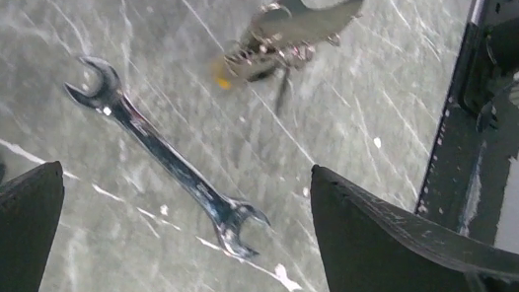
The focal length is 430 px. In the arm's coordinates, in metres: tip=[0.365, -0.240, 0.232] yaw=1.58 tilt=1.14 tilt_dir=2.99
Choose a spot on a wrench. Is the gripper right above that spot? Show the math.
Wrench: pixel (228, 210)
Going straight down, the gripper lands at: (107, 199)
Gap right in the image: about 0.106 m
Gap up in the image: about -0.006 m
Image right, in the arm's axes = (cos(yaw), sin(yaw)) = (cos(1.58), sin(1.58)) = (-0.009, 1.000)
Image up, in the arm's axes = (-sin(yaw), cos(yaw)) = (-1.000, -0.009)
Move = gap right * image right + gap up * image up = 0.106 * (-0.009, 1.000) + (-0.006) * (-1.000, -0.009) = (0.005, 0.106) m
Goal = tip + move = (0.365, -0.240) + (0.005, 0.106) = (0.370, -0.134) m
Length of the move = sqrt(0.005^2 + 0.106^2) = 0.106 m
Lined up (within 0.02 m)? 0.106 >= 0.02, so no
